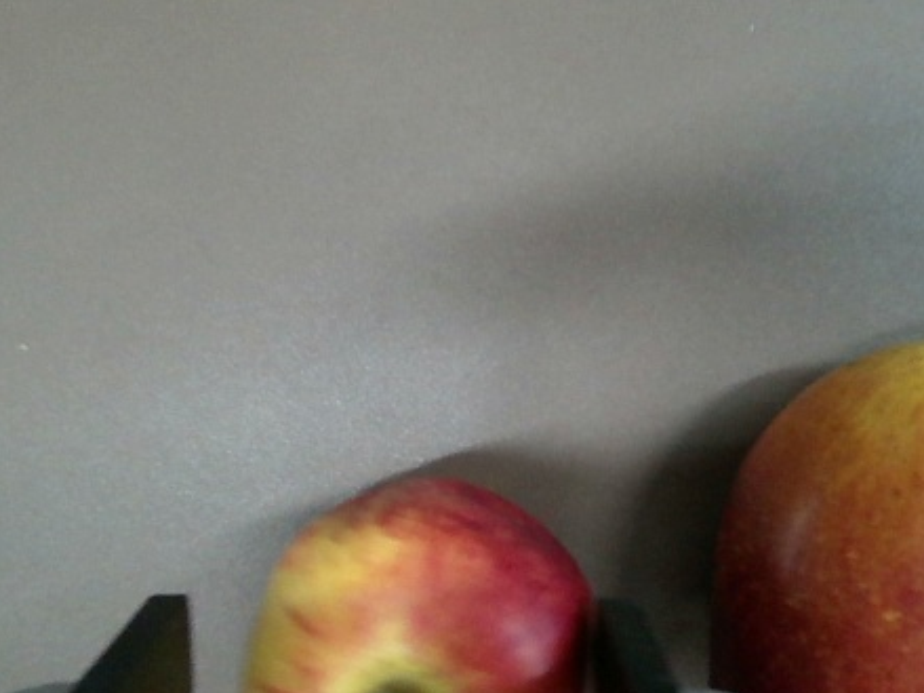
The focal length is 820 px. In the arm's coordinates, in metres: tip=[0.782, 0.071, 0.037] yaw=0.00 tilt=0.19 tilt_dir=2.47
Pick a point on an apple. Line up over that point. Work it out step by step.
Apple: at (415, 691)
Where the gripper would land: (391, 652)
Gap right in the picture ≈ 0.009 m
Gap up in the picture ≈ 0.002 m
Picture right, in the arm's axes = (cos(yaw), sin(yaw)) = (cos(0.00), sin(0.00)) = (1.000, 0.000)
Picture up, in the arm's axes = (-sin(yaw), cos(yaw)) = (0.000, 1.000)
Move = gap right · picture right + gap up · picture up = 0.009 · (1.000, 0.000) + 0.002 · (0.000, 1.000) = (0.009, 0.002) m
Target = tip + move = (0.782, 0.071) + (0.009, 0.002) = (0.791, 0.073) m
Distance to move = √(0.009² + 0.002²) = 0.009 m
Lined up before moving (within 0.02 m)? 0.009 < 0.02, so yes
